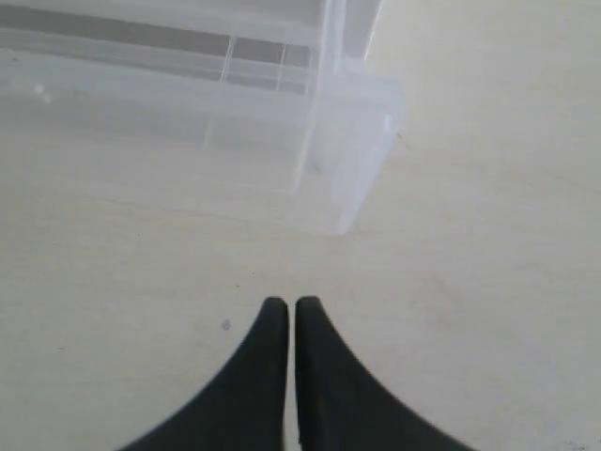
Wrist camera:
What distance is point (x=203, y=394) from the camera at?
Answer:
0.074m
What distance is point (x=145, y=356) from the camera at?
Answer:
0.224m
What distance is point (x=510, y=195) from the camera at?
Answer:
0.288m
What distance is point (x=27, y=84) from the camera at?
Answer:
0.258m
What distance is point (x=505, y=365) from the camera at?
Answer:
0.236m
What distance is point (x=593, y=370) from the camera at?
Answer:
0.238m
